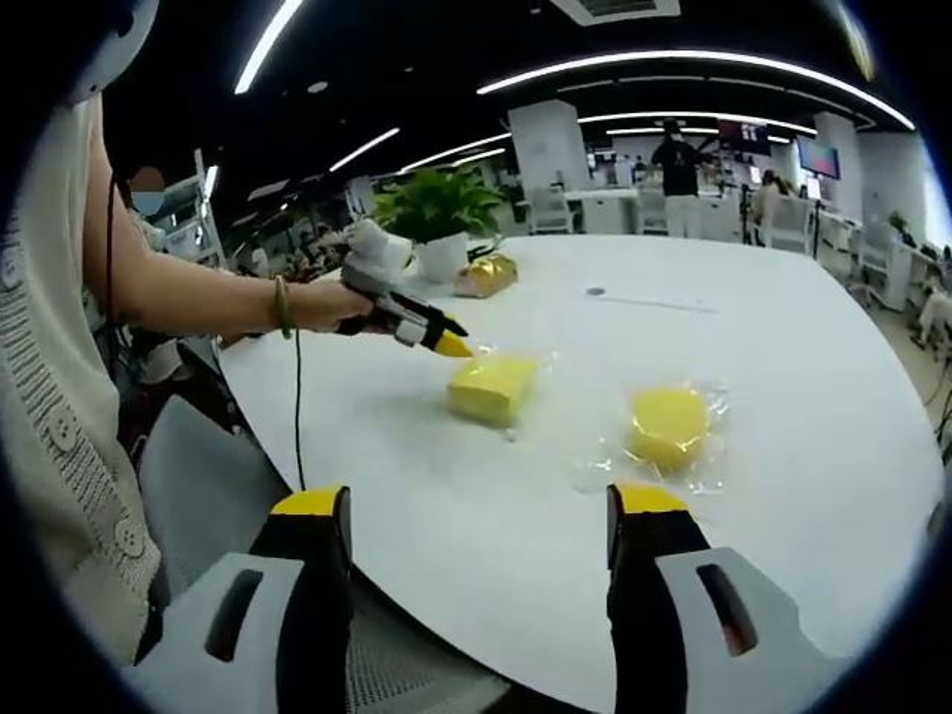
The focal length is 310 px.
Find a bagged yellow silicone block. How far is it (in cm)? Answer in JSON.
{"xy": [487, 393], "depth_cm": 33.2}
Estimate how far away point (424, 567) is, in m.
0.206
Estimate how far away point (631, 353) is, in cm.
39.5
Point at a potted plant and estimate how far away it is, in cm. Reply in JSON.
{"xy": [438, 208], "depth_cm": 74.4}
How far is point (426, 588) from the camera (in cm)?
18.9
